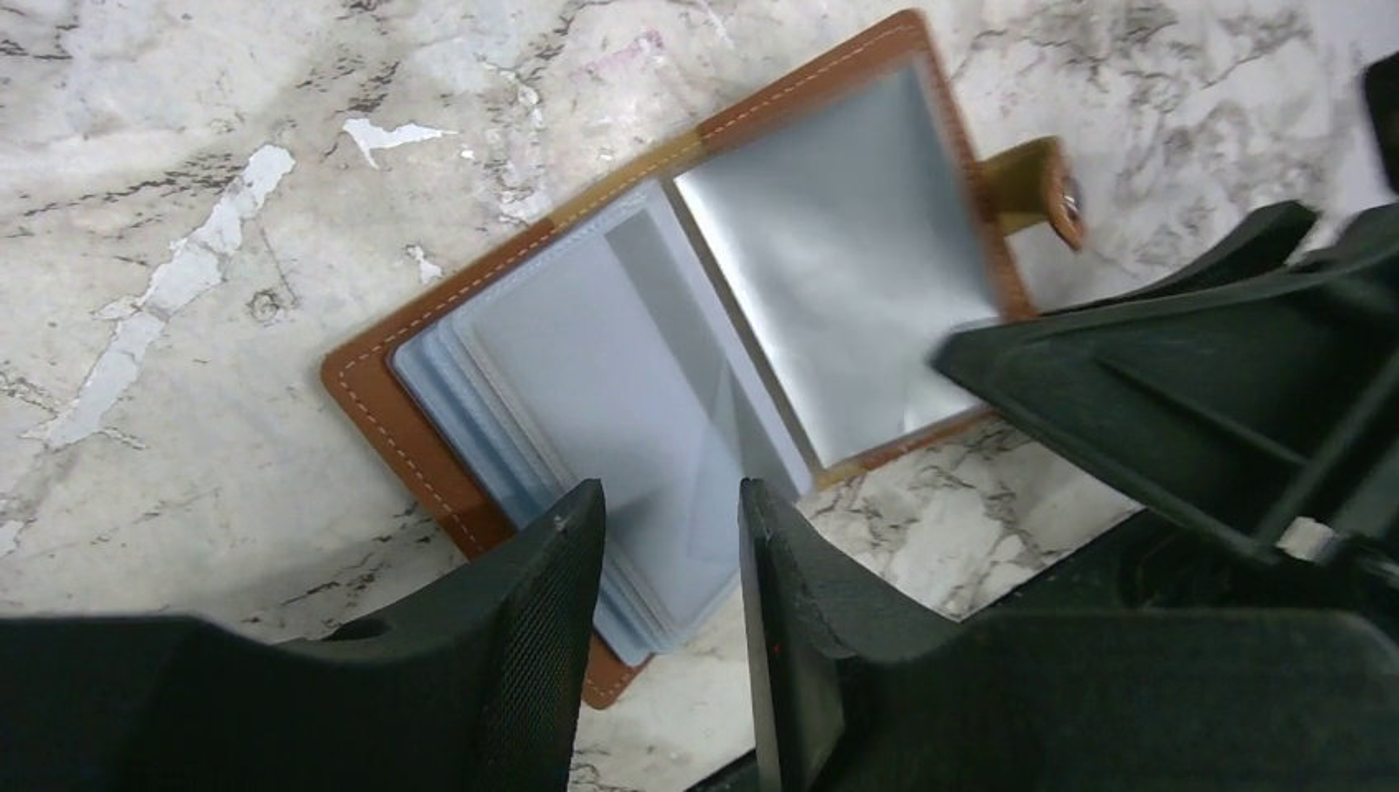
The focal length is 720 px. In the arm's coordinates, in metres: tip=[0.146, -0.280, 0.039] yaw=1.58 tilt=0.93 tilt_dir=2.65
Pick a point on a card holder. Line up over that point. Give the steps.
Card holder: at (439, 469)
Spot straight below the gripper: (622, 477)
Gap right in the image ≈ -0.040 m
Gap up in the image ≈ 0.004 m
Image right, in the arm's axes = (cos(yaw), sin(yaw)) = (cos(1.58), sin(1.58)) = (-0.009, 1.000)
Image up, in the arm's axes = (-sin(yaw), cos(yaw)) = (-1.000, -0.009)
Move = gap right × image right + gap up × image up = -0.040 × (-0.009, 1.000) + 0.004 × (-1.000, -0.009) = (-0.004, -0.040) m
Target = tip + move = (0.146, -0.280) + (-0.004, -0.040) = (0.142, -0.320) m
Distance to move = √((-0.004)² + (-0.040)²) = 0.040 m
Lined up before moving (within 0.02 m)? 0.040 ≥ 0.02, so no
